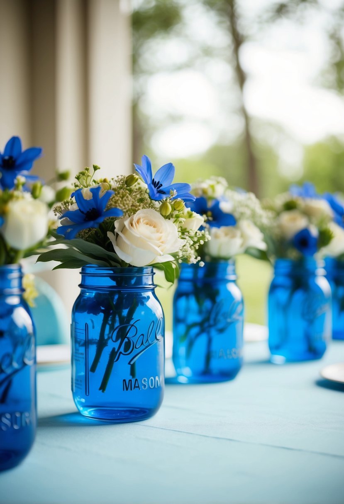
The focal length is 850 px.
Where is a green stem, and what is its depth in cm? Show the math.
Pixel: (114, 352)
Edges: (104, 391), (135, 299)
Size in the image = sqrt((135 - 104)^2 + (391 - 299)^2) = 97 px
True size ≈ 8.3 cm
Distance from the camera = focal length * true size / size in the image = 850 * 8.3 / 97 = 72.7 cm
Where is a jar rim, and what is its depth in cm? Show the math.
Pixel: (116, 270)
Edges: (81, 270), (153, 271)
Size in the image = sqrt((153 - 81)^2 + (271 - 270)^2) = 72 px
True size ≈ 6.2 cm
Distance from the camera = focal length * true size / size in the image = 850 * 6.2 / 72 = 73.2 cm
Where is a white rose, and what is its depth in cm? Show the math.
Pixel: (145, 238)
Edges: (107, 235), (183, 241)
Size in the image = sqrt((183 - 107)^2 + (241 - 235)^2) = 76 px
True size ≈ 6.3 cm
Distance from the camera = focal length * true size / size in the image = 850 * 6.3 / 76 = 70.5 cm
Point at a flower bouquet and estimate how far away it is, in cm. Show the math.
Pixel: (121, 284)
Edges: (113, 420), (143, 158)
Size in the image = sqrt((143 - 113)^2 + (420 - 158)^2) = 264 px
True size ≈ 22.7 cm
Distance from the camera = focal length * true size / size in the image = 850 * 22.7 / 264 = 73.1 cm
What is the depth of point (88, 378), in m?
0.727
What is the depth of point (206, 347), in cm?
88.8
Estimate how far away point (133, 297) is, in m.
0.731
